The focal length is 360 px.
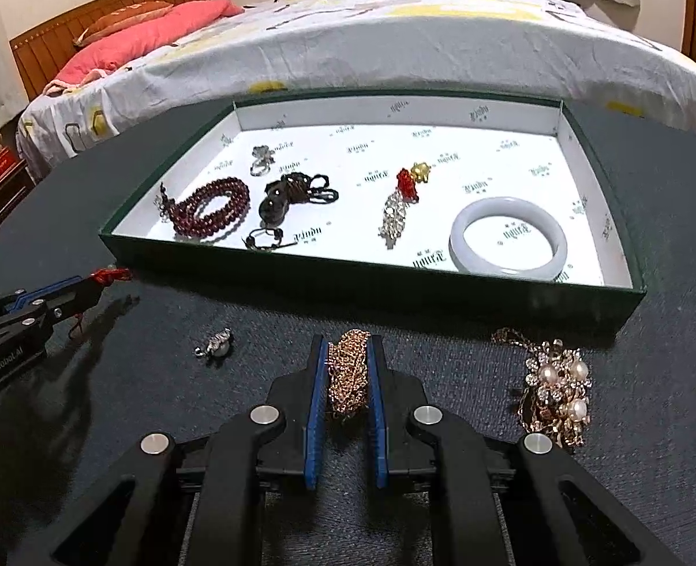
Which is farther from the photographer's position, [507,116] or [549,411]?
[507,116]

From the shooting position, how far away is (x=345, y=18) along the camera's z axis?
469 millimetres

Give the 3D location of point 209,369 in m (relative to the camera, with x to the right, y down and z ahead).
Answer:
(-0.070, 0.045, 0.168)

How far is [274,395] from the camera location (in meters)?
0.092

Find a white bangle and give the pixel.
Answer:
(508, 234)

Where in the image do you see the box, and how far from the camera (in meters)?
(348, 285), 0.163 meters

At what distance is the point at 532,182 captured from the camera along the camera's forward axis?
221 mm

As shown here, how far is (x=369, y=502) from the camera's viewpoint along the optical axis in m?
0.118

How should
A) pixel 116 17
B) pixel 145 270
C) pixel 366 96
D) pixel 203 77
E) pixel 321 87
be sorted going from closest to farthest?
pixel 145 270 < pixel 366 96 < pixel 321 87 < pixel 203 77 < pixel 116 17

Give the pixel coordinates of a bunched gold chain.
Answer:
(348, 371)

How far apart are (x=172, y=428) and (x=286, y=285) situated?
94 millimetres

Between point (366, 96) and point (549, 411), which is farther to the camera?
point (366, 96)

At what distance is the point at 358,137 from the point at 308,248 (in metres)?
0.140

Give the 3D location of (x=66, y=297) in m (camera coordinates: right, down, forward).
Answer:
(-0.155, 0.011, 0.150)

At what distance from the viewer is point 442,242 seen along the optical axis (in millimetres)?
198

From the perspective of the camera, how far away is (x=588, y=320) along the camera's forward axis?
136 millimetres

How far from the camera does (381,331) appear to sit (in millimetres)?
168

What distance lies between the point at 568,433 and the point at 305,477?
0.352 feet

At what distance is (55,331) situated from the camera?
200 millimetres

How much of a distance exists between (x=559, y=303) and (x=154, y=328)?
0.215 meters
